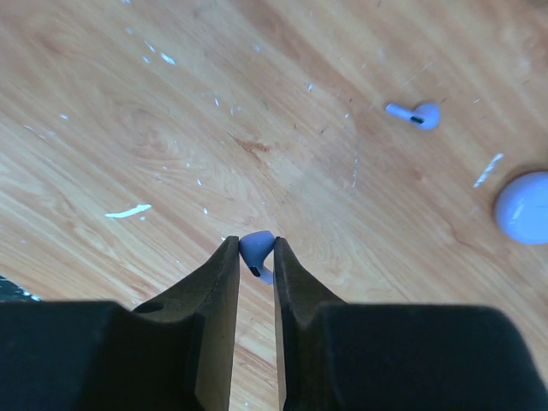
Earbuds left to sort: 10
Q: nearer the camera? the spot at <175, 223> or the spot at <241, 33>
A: It's the spot at <241, 33>.
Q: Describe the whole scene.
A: A dark two-fingered gripper holds a small lilac earbud above a worn wooden surface with pale scuffs and paint marks. Another lilac earbud lies on the wood toward the upper right. A rounded, glossy lilac object that looks like a charging case is partly visible at the right edge.
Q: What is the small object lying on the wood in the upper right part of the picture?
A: It is a lilac wireless earbud.
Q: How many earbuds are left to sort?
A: 10 earbuds
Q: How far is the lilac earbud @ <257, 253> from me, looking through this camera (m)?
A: Depth: 0.136 meters.
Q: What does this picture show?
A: A dark gripper is pinching a lilac earbud over a scuffed wooden surface, with another earbud and a rounded lilac object nearby.
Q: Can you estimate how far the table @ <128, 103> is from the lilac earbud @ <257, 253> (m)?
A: Close to 0.140 meters.
